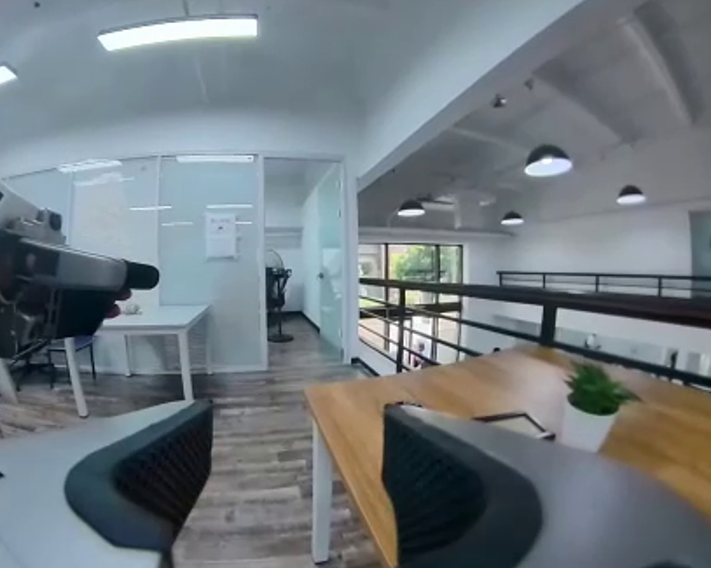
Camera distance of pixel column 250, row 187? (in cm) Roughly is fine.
251 centimetres.
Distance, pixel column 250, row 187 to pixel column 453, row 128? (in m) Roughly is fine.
3.36 metres.
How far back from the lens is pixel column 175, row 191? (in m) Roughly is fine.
2.21 metres.
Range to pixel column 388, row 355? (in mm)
2733 millimetres.
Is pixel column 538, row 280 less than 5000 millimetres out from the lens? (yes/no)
No.
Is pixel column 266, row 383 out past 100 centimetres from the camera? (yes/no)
Yes.
